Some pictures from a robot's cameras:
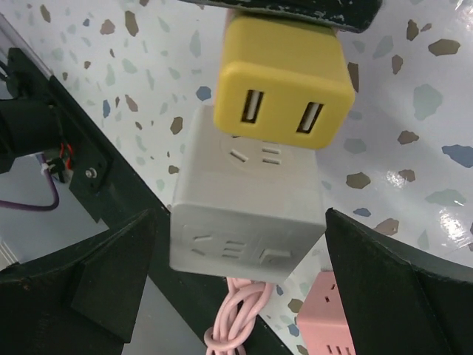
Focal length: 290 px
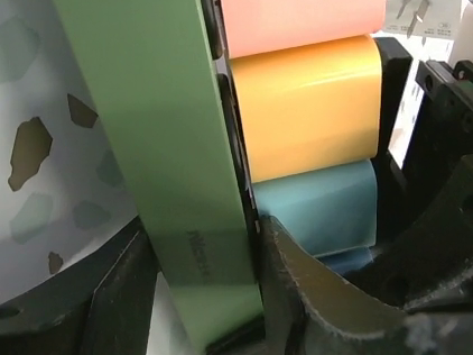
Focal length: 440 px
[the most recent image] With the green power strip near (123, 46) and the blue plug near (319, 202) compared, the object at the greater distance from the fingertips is the green power strip.
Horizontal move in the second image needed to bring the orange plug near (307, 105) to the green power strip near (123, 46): left.
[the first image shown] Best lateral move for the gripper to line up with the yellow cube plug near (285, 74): right.
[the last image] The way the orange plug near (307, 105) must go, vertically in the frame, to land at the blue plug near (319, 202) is down.
